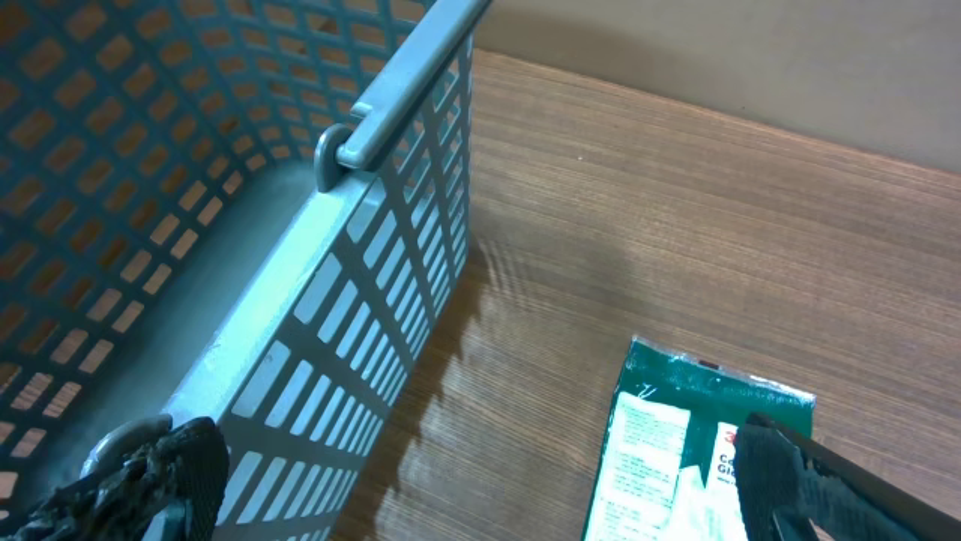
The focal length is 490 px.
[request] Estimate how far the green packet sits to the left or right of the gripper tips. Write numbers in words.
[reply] Right by fifteen centimetres.
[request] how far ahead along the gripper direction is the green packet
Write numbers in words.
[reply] Twenty-one centimetres.
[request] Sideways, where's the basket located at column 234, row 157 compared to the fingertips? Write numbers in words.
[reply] Left by twenty-three centimetres.
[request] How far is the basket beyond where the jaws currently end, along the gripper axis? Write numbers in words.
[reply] Thirty-eight centimetres.
